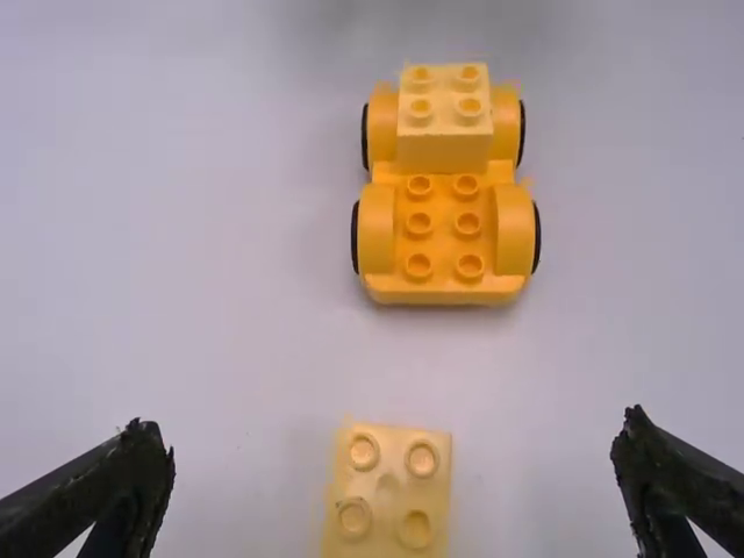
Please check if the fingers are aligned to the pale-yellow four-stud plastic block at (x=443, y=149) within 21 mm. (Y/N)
N.
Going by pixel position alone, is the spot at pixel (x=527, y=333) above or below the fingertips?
Above.
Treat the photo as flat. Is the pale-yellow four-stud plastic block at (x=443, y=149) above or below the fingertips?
Above.
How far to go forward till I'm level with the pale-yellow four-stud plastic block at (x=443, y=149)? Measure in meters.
0.09 m.
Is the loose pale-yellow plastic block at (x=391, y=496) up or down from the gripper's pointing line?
Down.
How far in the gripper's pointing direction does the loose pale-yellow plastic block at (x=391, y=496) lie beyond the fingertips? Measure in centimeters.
1 cm.
